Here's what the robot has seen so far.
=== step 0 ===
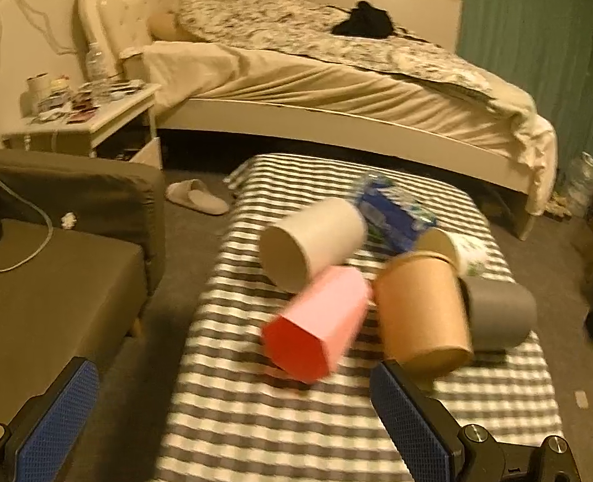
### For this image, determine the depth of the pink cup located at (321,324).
23.9 centimetres

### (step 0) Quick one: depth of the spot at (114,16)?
104.1 centimetres

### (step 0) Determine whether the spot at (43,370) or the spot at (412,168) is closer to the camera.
The spot at (43,370)

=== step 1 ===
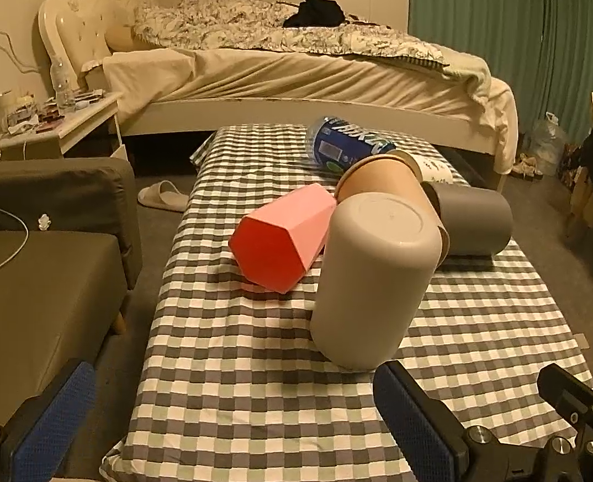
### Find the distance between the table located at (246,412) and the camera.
18.6 centimetres

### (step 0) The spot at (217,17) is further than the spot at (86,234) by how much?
63.1 centimetres

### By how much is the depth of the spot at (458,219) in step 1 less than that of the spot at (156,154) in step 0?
97.0 centimetres

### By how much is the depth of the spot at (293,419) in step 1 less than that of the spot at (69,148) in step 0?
59.1 centimetres

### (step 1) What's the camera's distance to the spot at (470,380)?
21.5 centimetres

